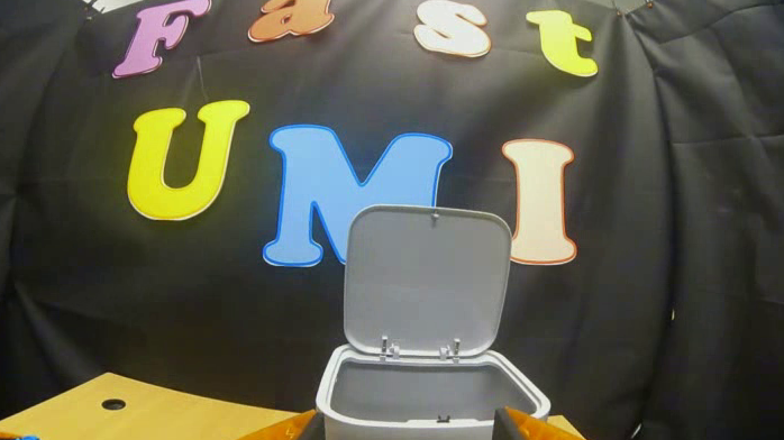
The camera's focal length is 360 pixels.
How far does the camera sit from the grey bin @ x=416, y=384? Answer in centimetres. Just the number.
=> 44.4
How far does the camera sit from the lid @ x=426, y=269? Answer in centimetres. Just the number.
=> 42.1
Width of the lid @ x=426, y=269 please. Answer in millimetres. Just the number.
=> 200
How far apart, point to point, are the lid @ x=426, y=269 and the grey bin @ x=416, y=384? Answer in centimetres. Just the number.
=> 17.2
